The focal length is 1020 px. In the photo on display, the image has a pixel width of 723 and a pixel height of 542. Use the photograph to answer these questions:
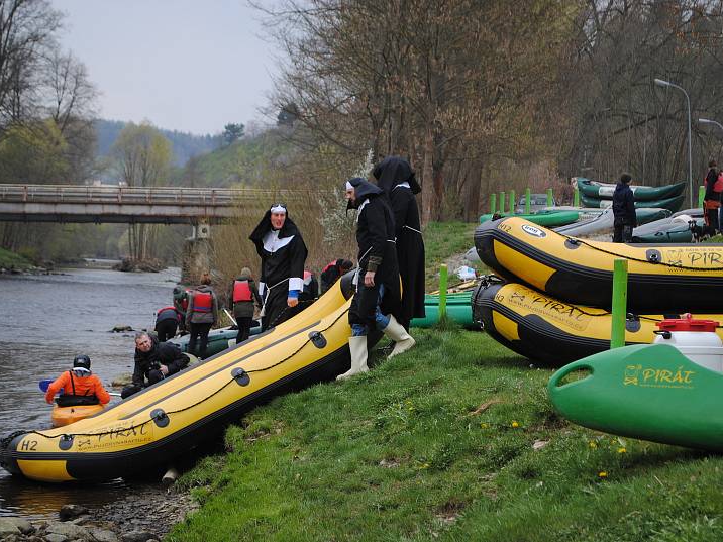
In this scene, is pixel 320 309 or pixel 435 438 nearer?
pixel 435 438

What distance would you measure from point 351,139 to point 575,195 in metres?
8.13

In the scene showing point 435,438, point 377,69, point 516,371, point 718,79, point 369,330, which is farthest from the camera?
point 718,79

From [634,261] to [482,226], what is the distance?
1.64 m

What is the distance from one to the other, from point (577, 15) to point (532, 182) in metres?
6.44

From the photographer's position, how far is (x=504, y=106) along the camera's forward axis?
103 feet

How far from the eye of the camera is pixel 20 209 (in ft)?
181

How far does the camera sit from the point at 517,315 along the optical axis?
9.90 m

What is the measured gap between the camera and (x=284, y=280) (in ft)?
42.5

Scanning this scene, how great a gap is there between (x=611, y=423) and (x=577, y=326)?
373 cm

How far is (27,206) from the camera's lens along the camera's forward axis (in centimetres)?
5545

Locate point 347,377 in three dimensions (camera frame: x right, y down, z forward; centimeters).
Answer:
(-15, 116, 1106)

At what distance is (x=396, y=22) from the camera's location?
95.8 ft

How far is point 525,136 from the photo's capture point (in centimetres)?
3155

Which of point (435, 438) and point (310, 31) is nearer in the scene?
point (435, 438)

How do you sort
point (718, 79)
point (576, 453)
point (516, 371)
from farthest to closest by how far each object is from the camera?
1. point (718, 79)
2. point (516, 371)
3. point (576, 453)

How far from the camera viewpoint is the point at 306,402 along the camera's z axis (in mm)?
10518

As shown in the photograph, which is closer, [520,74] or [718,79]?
[520,74]

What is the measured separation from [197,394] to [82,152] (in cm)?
6667

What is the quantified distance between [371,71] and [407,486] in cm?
2416

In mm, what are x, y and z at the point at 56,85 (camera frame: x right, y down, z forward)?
(-20548, -12499, 68237)

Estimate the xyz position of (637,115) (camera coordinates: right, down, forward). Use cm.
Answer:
(1172, -660, 4327)

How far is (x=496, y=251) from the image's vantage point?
10.3 m
